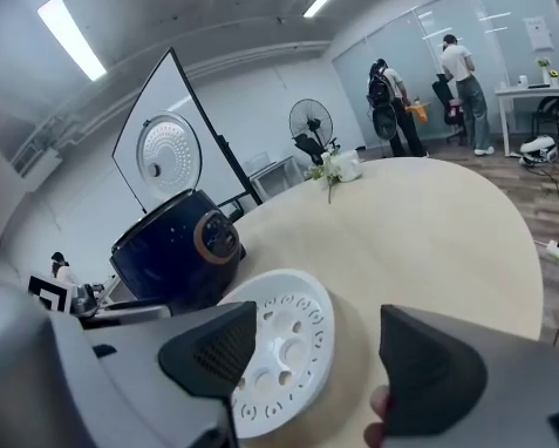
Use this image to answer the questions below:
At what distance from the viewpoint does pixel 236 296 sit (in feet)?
0.956

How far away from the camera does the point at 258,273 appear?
1.275 ft

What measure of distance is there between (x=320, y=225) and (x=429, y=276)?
10.96 inches

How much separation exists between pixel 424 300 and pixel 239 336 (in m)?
0.190

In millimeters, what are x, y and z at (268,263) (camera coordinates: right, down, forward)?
(-25, 89, 403)

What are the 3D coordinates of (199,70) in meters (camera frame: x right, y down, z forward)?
(-1.388, -2.381, 2.254)

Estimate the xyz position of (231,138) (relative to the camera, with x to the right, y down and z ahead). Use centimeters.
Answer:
(-91.5, -152.8, 306.9)

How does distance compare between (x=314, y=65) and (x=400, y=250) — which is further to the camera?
(x=314, y=65)

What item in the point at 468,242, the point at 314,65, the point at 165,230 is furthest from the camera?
the point at 314,65

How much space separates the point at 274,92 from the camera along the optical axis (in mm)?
3097

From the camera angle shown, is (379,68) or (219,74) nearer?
(379,68)

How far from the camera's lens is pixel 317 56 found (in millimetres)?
3105

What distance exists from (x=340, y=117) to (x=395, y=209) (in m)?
4.266

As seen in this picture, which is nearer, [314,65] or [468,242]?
[468,242]

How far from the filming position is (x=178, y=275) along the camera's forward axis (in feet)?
1.024

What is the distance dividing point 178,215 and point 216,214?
0.268 feet

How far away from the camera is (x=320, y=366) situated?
129 mm

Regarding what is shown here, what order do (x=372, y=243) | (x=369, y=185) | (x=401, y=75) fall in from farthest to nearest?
1. (x=401, y=75)
2. (x=369, y=185)
3. (x=372, y=243)

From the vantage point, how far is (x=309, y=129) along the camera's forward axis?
8.131 feet

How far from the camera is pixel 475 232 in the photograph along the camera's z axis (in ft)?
0.498

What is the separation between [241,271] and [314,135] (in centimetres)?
299.0

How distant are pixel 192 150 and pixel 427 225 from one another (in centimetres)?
56.1

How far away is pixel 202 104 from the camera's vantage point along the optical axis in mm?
2792
